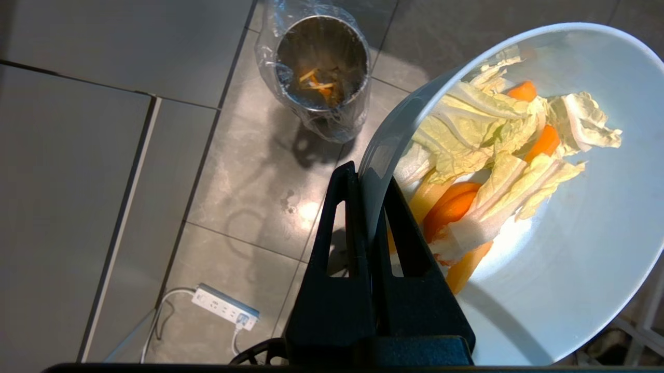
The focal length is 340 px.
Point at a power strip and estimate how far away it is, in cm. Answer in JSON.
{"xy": [226, 307], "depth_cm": 105.4}
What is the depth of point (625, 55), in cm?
9.4
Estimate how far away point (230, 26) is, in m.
0.76
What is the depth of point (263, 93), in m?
0.97
